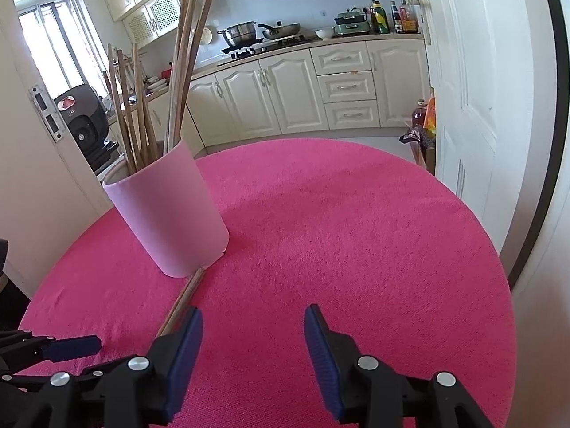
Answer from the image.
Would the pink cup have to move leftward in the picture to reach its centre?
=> No
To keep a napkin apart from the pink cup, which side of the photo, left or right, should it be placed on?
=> Right
